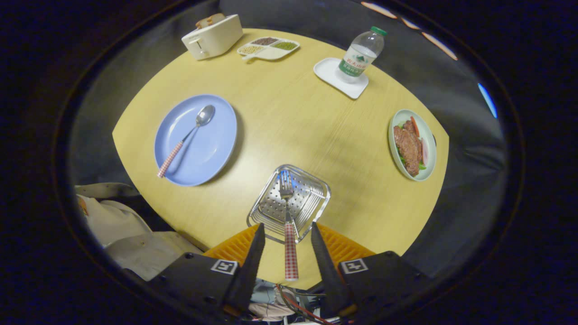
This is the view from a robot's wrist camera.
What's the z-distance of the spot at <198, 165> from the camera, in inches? 10.3 in
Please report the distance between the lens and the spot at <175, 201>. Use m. 0.260 m
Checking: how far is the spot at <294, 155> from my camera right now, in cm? 28.4 cm
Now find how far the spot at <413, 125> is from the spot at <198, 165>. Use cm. 52.5 cm
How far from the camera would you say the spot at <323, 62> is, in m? 0.297 m
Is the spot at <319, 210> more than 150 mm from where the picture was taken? Yes
